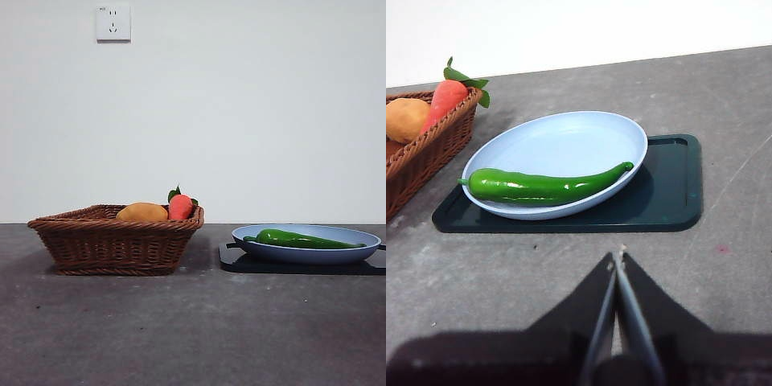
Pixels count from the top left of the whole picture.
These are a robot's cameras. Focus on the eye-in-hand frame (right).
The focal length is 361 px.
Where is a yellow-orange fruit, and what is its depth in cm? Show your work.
Pixel: (403, 119)
Edges: (393, 140), (410, 98)
Size in the image = √((410 - 393)² + (140 - 98)²) = 45 px
True size ≈ 6.2 cm
Depth = focal length · true size / size in the image = 361 · 6.2 / 45 = 49.7 cm
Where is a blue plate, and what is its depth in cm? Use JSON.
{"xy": [561, 137], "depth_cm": 46.2}
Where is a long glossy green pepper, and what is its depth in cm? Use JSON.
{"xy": [542, 185], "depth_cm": 34.2}
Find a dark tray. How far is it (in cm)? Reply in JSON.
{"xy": [674, 189], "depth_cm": 35.5}
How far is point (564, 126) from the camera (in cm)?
46.5
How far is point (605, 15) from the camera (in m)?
0.677
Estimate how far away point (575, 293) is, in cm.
9.7
